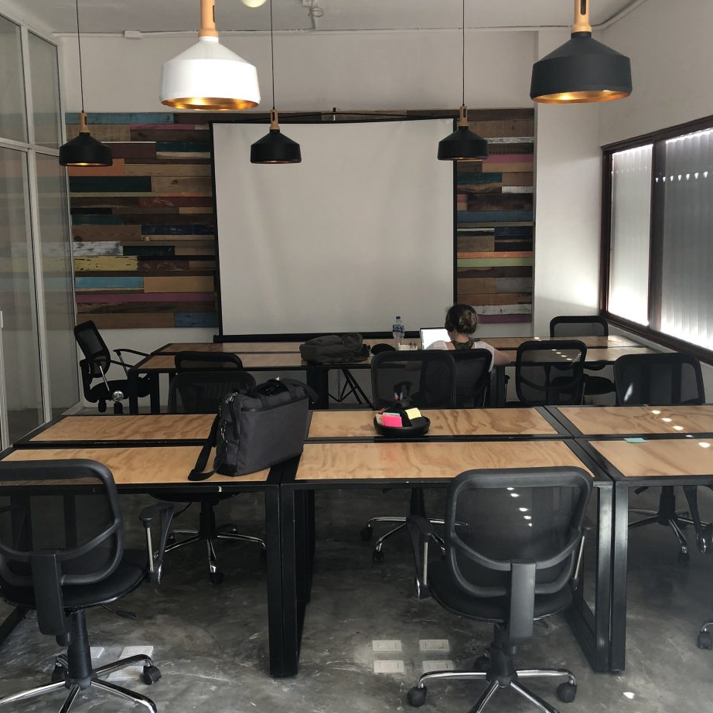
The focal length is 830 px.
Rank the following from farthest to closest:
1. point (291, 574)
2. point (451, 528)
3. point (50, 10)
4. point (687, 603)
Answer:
1. point (50, 10)
2. point (687, 603)
3. point (291, 574)
4. point (451, 528)

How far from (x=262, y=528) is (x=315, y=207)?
148 inches

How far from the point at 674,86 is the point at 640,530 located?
301cm

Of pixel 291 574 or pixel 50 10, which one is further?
pixel 50 10

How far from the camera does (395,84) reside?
760cm

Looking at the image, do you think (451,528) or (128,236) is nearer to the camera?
(451,528)

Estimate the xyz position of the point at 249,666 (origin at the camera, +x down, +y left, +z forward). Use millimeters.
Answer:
(1225, 422, 3277)

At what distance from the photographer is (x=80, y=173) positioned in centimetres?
767

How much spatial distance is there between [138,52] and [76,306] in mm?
2408

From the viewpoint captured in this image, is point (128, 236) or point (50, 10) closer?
point (50, 10)

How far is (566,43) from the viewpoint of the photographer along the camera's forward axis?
9.97 ft

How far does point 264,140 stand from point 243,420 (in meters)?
3.37

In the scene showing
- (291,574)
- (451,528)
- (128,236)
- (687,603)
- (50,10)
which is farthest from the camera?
(128,236)

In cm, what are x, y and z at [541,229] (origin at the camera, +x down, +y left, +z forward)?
(-116, -169, 753)

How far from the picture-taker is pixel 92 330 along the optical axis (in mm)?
6580

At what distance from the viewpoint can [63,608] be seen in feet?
8.87

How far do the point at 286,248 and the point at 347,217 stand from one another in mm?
641

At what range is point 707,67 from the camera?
504cm

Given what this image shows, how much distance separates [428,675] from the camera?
9.81ft

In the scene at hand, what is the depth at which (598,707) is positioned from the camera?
2.97m

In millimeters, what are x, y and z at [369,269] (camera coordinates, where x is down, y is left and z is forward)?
(-822, -121, 7806)

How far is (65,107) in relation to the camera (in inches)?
298

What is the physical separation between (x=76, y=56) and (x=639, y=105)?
16.1 feet
